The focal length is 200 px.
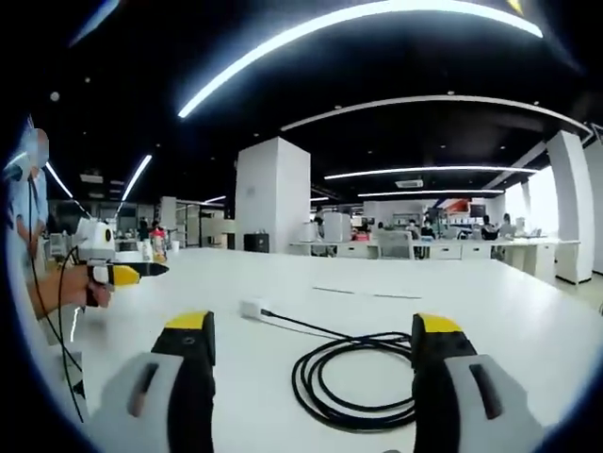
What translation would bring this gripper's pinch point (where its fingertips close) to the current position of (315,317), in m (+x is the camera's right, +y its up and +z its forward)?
(-0.006, -0.107, 0.220)

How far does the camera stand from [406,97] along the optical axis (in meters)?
2.053

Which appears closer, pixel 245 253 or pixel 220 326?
pixel 220 326

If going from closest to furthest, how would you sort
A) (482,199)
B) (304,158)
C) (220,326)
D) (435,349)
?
(435,349) < (220,326) < (304,158) < (482,199)

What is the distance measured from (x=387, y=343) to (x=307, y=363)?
110 mm

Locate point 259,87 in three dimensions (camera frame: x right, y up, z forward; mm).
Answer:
(-704, 1902, 2079)

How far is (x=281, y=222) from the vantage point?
3.259 meters

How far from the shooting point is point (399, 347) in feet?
0.697

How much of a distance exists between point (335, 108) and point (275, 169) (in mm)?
1427

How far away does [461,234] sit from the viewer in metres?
4.700

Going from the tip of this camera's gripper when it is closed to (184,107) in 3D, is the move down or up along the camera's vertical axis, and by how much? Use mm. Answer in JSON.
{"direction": "up", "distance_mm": 1692}

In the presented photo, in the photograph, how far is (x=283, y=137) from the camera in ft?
11.485

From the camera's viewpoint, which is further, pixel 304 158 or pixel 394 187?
pixel 394 187

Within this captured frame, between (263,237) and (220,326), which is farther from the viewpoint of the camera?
(263,237)

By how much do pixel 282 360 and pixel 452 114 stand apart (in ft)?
11.959

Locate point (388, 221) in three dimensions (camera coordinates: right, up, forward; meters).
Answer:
(2.131, 0.257, 5.300)

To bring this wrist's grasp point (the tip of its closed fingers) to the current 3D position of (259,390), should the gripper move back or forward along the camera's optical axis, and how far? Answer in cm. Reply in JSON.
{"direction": "forward", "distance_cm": 2.0}

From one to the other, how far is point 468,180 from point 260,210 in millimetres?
5854

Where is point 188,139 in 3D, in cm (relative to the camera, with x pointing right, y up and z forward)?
(-240.7, 177.6, 303.3)

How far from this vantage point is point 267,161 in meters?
3.329

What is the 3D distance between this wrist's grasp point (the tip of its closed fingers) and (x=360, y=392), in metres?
0.112

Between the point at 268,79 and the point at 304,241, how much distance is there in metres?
2.402

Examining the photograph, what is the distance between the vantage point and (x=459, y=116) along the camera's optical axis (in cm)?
218.2

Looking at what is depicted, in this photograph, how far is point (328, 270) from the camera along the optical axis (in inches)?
31.67

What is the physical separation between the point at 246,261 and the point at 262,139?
3.183 meters

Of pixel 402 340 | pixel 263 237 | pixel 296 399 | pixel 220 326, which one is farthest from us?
pixel 263 237

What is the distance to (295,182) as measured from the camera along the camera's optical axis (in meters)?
3.615
